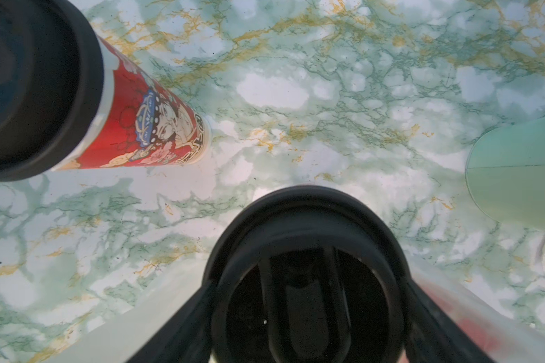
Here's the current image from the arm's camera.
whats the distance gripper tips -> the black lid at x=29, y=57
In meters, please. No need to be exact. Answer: 0.14 meters from the fingertips.
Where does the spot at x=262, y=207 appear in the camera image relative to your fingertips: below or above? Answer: In the camera image, the spot at x=262, y=207 is above the fingertips.
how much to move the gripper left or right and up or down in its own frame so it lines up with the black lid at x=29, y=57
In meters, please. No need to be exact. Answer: Shift 0.11 meters to the left and 0.08 meters up.
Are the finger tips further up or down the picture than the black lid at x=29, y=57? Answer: The finger tips are further down in the picture.
